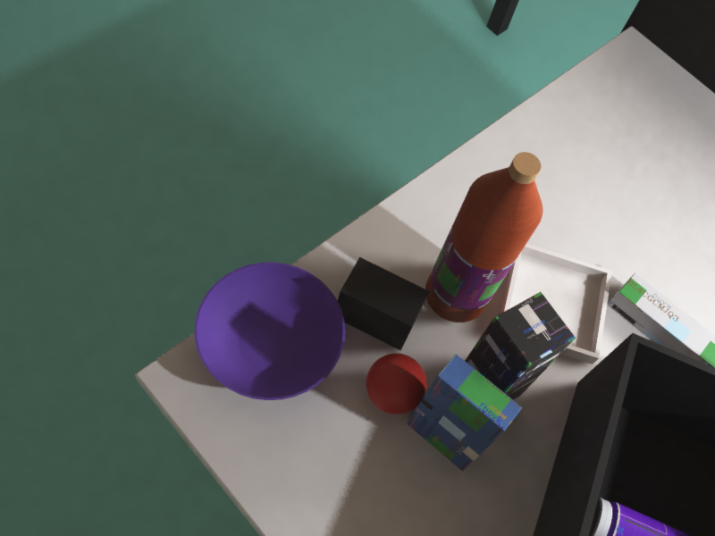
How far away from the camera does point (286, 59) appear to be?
7.830 feet

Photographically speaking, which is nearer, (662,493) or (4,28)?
(662,493)

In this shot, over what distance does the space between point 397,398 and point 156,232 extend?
4.152 ft

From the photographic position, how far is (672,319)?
1079mm

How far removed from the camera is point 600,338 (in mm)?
1071

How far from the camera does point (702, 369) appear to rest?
0.901 metres

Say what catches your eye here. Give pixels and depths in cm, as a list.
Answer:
- block [381, 303]: 98.9 cm
- tray [566, 293]: 111.9 cm
- box [520, 345]: 85.4 cm
- bottle [485, 239]: 89.1 cm

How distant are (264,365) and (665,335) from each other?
544mm

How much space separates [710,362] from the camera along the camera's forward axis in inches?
41.57

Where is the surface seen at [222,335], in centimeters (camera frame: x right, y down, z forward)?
(-17.3, 8.6, 101.3)

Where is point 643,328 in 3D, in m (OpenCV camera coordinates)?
(0.398, 0.084, 1.101)

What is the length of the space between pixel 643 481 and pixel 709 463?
0.318 ft

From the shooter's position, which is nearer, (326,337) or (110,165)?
(326,337)

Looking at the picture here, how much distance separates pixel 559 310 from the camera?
1.105 metres

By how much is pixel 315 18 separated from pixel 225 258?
2.943 feet

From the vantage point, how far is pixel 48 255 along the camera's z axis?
78.30 inches

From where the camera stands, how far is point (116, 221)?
205.7cm
